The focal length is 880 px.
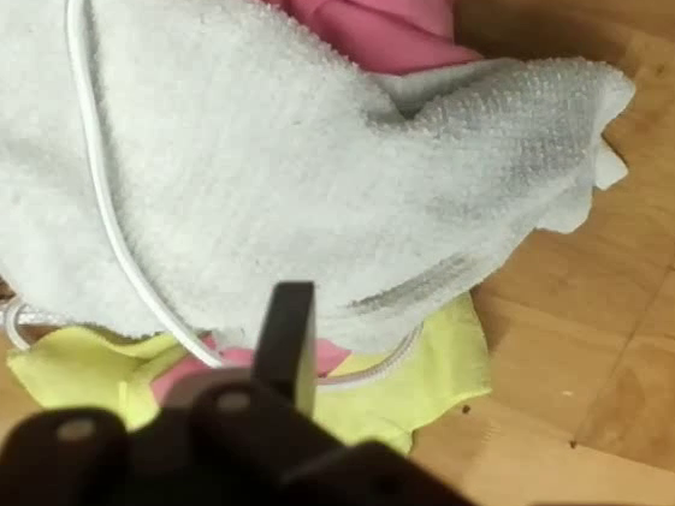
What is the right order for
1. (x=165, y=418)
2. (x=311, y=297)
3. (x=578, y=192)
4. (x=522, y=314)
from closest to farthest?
1. (x=165, y=418)
2. (x=311, y=297)
3. (x=578, y=192)
4. (x=522, y=314)

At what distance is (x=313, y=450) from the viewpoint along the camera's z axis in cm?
10.4

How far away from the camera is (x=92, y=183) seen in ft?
1.14

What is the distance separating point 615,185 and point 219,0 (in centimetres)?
22.0

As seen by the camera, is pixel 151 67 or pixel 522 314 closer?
pixel 151 67

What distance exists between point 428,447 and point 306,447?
42.3 centimetres

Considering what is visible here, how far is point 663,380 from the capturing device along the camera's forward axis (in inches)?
18.58

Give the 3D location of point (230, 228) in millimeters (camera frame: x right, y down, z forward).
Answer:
(-40, -9, 339)

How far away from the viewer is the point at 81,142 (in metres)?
0.35

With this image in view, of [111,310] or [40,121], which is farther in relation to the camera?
[111,310]

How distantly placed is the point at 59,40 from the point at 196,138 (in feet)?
0.21

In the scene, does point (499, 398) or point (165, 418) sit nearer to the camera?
point (165, 418)

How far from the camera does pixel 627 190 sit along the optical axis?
41.7 cm

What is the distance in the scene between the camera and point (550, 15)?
1.242 ft

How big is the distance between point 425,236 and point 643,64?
0.485ft

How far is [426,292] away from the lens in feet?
1.16

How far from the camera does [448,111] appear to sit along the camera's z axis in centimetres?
29.8

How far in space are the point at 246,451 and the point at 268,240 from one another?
229 millimetres

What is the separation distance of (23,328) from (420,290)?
254mm

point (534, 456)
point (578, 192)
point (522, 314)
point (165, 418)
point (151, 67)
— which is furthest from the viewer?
point (534, 456)

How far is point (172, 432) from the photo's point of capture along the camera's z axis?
11.8cm

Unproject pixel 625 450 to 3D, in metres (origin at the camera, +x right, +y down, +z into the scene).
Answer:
(0.163, 0.111, 0.499)

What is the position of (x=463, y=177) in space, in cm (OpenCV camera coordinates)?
(4.4, -2.7, 30.7)
